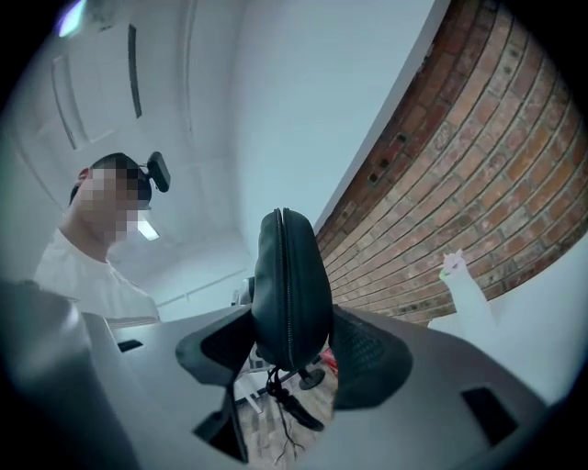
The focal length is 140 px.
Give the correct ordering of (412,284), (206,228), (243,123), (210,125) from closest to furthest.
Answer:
1. (412,284)
2. (243,123)
3. (210,125)
4. (206,228)

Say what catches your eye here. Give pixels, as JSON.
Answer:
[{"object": "zipper", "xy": [286, 274]}]

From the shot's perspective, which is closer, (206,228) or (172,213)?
(172,213)

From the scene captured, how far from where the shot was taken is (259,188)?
46.38 inches

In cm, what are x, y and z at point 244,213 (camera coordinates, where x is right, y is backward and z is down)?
(-68.6, -190.7, -34.4)

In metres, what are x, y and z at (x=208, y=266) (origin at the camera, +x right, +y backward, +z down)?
(-1.655, -2.440, 0.572)

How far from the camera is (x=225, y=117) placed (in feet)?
4.095

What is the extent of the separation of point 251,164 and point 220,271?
2.108 m

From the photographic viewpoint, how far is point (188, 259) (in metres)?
2.403

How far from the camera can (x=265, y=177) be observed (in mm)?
1003

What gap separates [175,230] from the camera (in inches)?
82.52

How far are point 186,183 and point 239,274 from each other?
5.931 ft

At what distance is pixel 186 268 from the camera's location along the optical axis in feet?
7.545

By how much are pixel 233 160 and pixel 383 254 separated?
1855 millimetres

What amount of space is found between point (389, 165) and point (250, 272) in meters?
2.643

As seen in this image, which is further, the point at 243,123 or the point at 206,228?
the point at 206,228

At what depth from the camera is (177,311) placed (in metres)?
1.870

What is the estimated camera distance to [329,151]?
0.483 m
